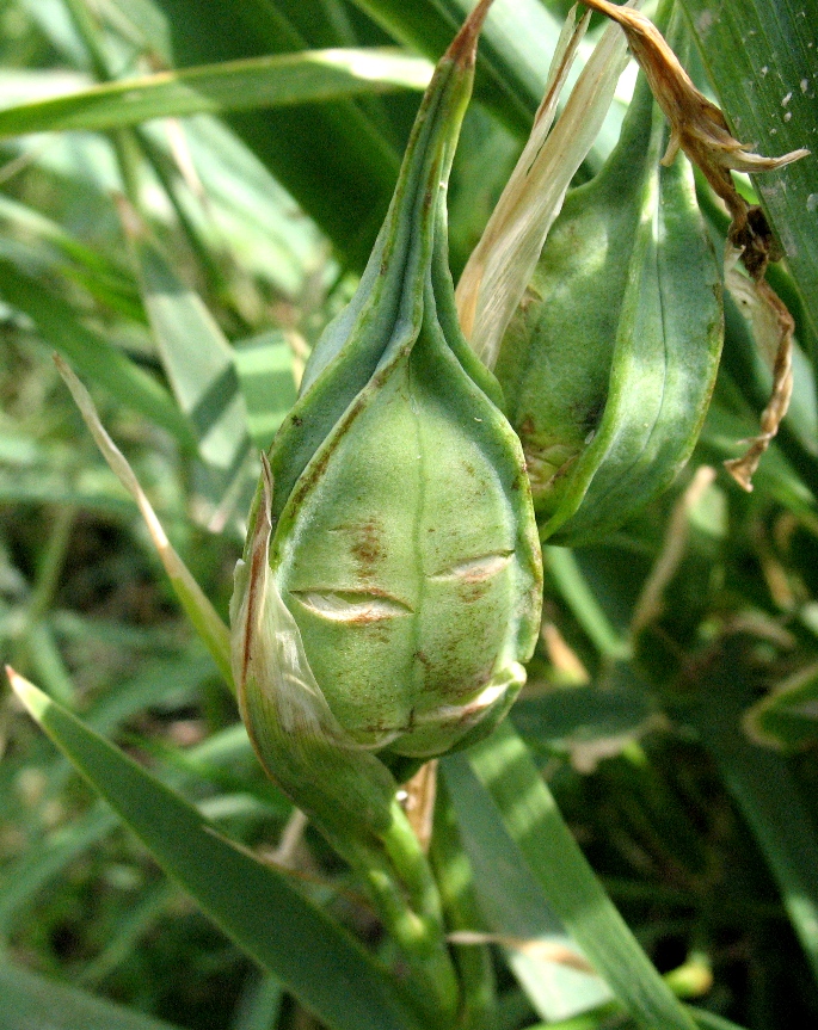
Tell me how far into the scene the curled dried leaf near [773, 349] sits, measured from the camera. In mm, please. 200 mm
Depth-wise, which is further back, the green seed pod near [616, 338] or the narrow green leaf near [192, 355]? The narrow green leaf
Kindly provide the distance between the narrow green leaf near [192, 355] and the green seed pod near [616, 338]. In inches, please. 5.1 in
